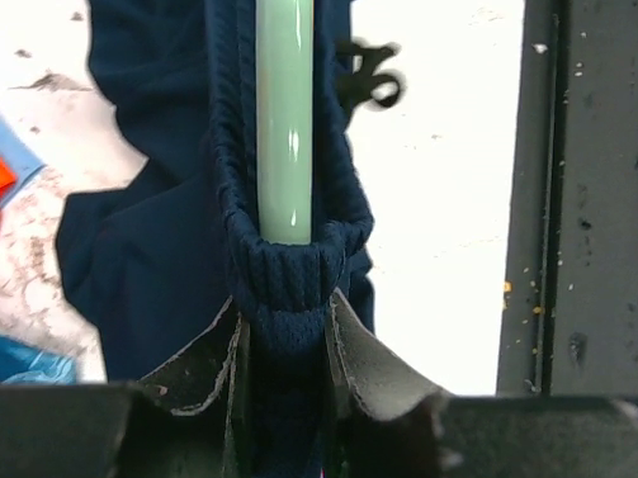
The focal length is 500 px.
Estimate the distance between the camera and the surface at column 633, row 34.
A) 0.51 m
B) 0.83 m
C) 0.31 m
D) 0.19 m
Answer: C
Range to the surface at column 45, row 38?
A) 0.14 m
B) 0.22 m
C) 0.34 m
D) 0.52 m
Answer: C
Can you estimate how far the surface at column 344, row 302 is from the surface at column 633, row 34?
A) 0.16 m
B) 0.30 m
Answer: B
